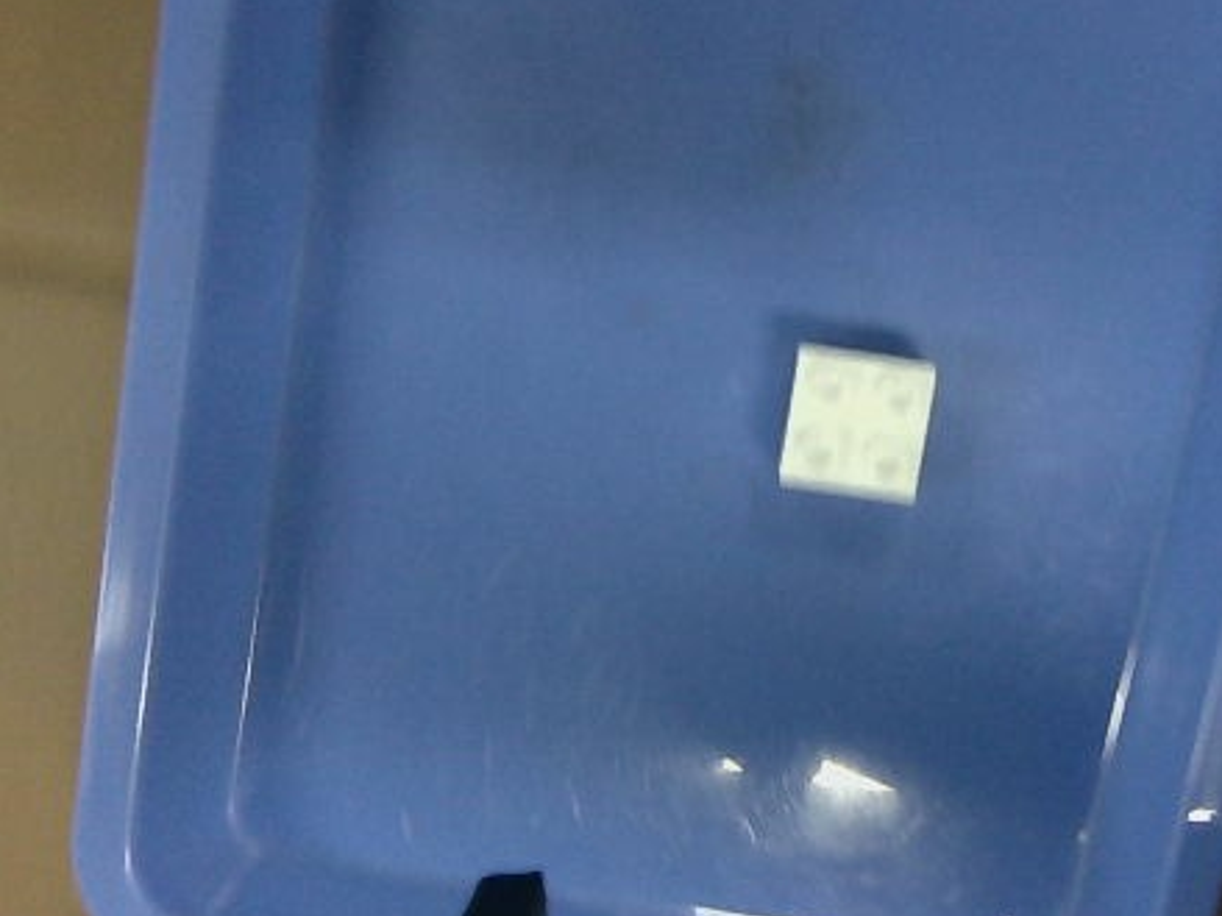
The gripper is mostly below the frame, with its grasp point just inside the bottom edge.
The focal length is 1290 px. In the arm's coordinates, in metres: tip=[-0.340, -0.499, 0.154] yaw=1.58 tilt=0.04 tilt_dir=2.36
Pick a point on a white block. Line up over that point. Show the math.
White block: at (858, 413)
Going straight down, the gripper lands at: (835, 611)
Offset right in the image ≈ 0.005 m
Offset up in the image ≈ 0.052 m
Image right, in the arm's axes = (cos(yaw), sin(yaw)) = (cos(1.58), sin(1.58)) = (-0.009, 1.000)
Image up, in the arm's axes = (-sin(yaw), cos(yaw)) = (-1.000, -0.009)
Move = offset right × image right + offset up × image up = 0.005 × (-0.009, 1.000) + 0.052 × (-1.000, -0.009) = (-0.052, 0.005) m
Target = tip + move = (-0.340, -0.499) + (-0.052, 0.005) = (-0.392, -0.494) m
Length of the move = √((-0.052)² + 0.005²) = 0.052 m
Lined up before the move (within 0.02 m)? 0.052 ≥ 0.02, so no
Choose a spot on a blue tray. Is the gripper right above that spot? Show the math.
Blue tray: at (585, 93)
Going straight down, the gripper lands at: (835, 611)
Offset right in the image ≈ -0.058 m
Offset up in the image ≈ 0.129 m
Image right, in the arm's axes = (cos(yaw), sin(yaw)) = (cos(1.58), sin(1.58)) = (-0.009, 1.000)
Image up, in the arm's axes = (-sin(yaw), cos(yaw)) = (-1.000, -0.009)
Move = offset right × image right + offset up × image up = -0.058 × (-0.009, 1.000) + 0.129 × (-1.000, -0.009) = (-0.128, -0.059) m
Target = tip + move = (-0.340, -0.499) + (-0.128, -0.059) = (-0.468, -0.558) m
Length of the move = √((-0.128)² + (-0.059)²) = 0.141 m
Lined up (within 0.02 m)? 0.141 ≥ 0.02, so no
